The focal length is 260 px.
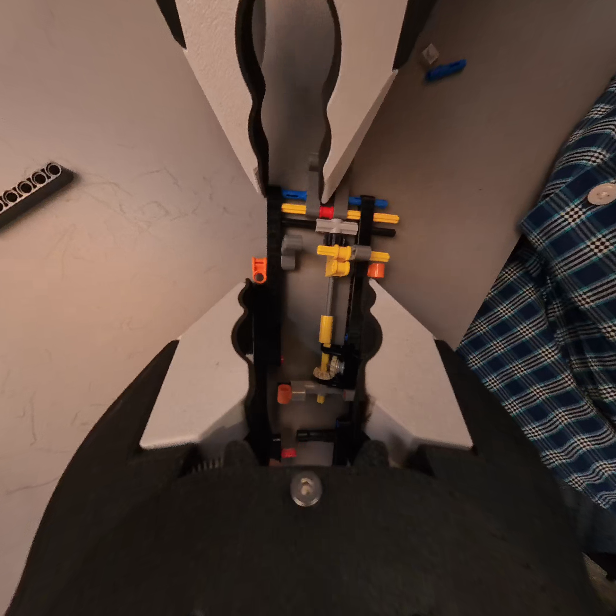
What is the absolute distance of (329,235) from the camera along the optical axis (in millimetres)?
147

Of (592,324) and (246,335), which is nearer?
(246,335)

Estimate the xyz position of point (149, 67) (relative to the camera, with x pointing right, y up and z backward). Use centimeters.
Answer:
(-8.4, 12.8, -13.7)

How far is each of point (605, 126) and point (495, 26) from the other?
0.293 feet

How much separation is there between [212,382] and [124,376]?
110 millimetres

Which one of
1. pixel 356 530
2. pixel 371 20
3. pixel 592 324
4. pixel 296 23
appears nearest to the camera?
pixel 356 530

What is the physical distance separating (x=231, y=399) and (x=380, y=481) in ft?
0.135

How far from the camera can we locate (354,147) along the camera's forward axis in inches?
4.54

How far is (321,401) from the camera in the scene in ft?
0.528

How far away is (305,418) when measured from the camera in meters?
0.166

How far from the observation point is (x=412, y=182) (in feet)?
0.530

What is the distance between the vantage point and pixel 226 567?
4.0 centimetres

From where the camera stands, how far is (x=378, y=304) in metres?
0.110

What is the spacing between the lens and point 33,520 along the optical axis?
14.9 centimetres

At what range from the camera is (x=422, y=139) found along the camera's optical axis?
16.0 cm

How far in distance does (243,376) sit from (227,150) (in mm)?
132

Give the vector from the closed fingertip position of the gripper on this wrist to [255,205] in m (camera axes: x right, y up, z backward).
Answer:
(-0.031, 0.045, 0.001)

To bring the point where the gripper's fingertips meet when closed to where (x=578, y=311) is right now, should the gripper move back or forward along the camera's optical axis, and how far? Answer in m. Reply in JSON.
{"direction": "forward", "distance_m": 0.023}

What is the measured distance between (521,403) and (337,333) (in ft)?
0.516

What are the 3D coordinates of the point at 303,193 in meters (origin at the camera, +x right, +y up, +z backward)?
(-0.002, 0.065, -0.147)

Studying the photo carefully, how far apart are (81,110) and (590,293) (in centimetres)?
28.8

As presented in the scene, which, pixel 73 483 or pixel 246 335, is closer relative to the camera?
pixel 73 483

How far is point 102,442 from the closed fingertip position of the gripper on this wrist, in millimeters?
113

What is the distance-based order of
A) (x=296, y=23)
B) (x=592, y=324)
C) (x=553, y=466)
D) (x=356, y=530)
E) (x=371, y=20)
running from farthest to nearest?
(x=553, y=466), (x=592, y=324), (x=296, y=23), (x=371, y=20), (x=356, y=530)

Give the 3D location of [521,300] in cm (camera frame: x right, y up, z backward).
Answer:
(16.5, 0.6, -20.0)

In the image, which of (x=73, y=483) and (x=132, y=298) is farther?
(x=132, y=298)

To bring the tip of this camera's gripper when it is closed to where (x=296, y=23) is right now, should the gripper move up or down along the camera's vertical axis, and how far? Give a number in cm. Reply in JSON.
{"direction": "up", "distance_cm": 14.3}
